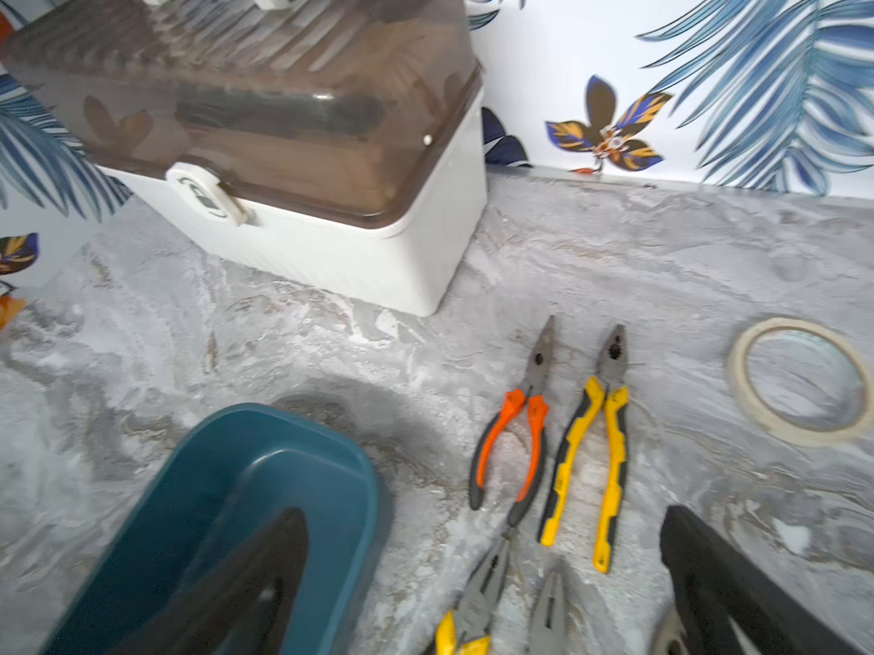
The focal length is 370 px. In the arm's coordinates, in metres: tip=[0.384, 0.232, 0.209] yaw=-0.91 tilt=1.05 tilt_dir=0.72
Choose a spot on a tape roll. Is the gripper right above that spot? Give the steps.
Tape roll: at (802, 435)
Spot straight below the gripper: (517, 562)
Error right in the picture ≈ 0.211 m
Error up in the picture ≈ 0.074 m
Picture right, in the arm's axes = (cos(yaw), sin(yaw)) = (cos(-0.91), sin(-0.91)) = (0.614, -0.790)
Picture up, in the arm's axes = (-sin(yaw), cos(yaw)) = (0.790, 0.614)
Move = error right · picture right + error up · picture up = 0.211 · (0.614, -0.790) + 0.074 · (0.790, 0.614) = (0.188, -0.121) m
New position = tip + move = (0.384, 0.232) + (0.188, -0.121) = (0.572, 0.111) m
Length of the move = √(0.188² + (-0.121)²) = 0.224 m
Lined up (within 0.02 m)? 0.224 ≥ 0.02, so no
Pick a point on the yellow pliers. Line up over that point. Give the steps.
Yellow pliers: at (605, 392)
Spot straight below the gripper: (517, 562)
Error right in the picture ≈ 0.077 m
Error up in the picture ≈ 0.111 m
Picture right, in the arm's axes = (cos(yaw), sin(yaw)) = (cos(-0.91), sin(-0.91)) = (0.614, -0.790)
Picture up, in the arm's axes = (-sin(yaw), cos(yaw)) = (0.790, 0.614)
Move = error right · picture right + error up · picture up = 0.077 · (0.614, -0.790) + 0.111 · (0.790, 0.614) = (0.135, 0.007) m
New position = tip + move = (0.384, 0.232) + (0.135, 0.007) = (0.519, 0.239) m
Length of the move = √(0.135² + 0.007²) = 0.135 m
Already lined up (within 0.02 m)? 0.135 ≥ 0.02, so no
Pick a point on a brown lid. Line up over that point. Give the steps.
Brown lid: at (303, 99)
Spot straight below the gripper: (517, 562)
Error right in the picture ≈ -0.104 m
Error up in the picture ≈ 0.195 m
Picture right, in the arm's axes = (cos(yaw), sin(yaw)) = (cos(-0.91), sin(-0.91)) = (0.614, -0.790)
Picture up, in the arm's axes = (-sin(yaw), cos(yaw)) = (0.790, 0.614)
Move = error right · picture right + error up · picture up = -0.104 · (0.614, -0.790) + 0.195 · (0.790, 0.614) = (0.090, 0.202) m
New position = tip + move = (0.384, 0.232) + (0.090, 0.202) = (0.474, 0.434) m
Length of the move = √(0.090² + 0.202²) = 0.221 m
Already lined up (within 0.02 m)? 0.221 ≥ 0.02, so no
